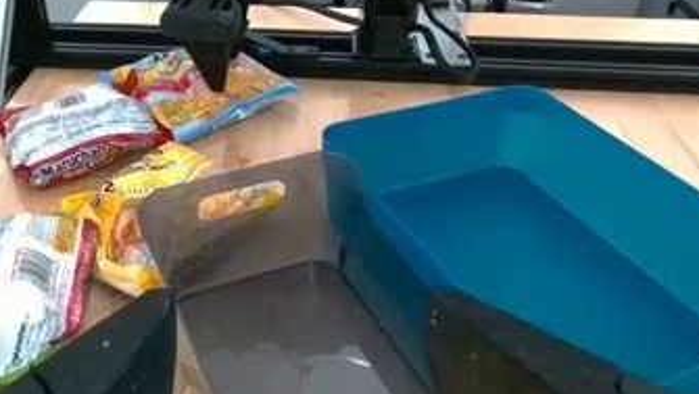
Question: Is the point at (451, 44) or is the point at (280, 259) the farther one from the camera?
Answer: the point at (451, 44)

Question: In terms of distance to the camera, which is greater: the point at (693, 5) or the point at (537, 38)?
Answer: The point at (693, 5) is further.

Question: depth from camera for the point at (263, 249)
Answer: 0.433 metres.

Question: Please report the distance between the lens and the point at (681, 301).
Answer: Its depth is about 0.459 metres.

Question: From this vantage point, how far off is the point at (268, 247)?
Answer: Around 0.434 metres.

Question: Estimate, in the real 3D scene, the distance from the point at (451, 44) to the point at (537, 38).
Answer: Roughly 0.113 metres.

